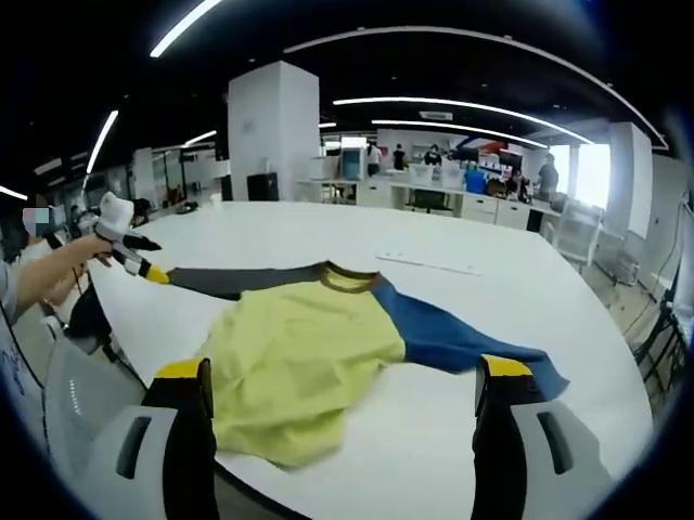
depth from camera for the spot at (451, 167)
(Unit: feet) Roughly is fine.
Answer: Looks like 7 ft.
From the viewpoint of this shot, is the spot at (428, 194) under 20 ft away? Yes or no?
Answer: Yes
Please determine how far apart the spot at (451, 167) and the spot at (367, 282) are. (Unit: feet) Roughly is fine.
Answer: I get 7 ft.
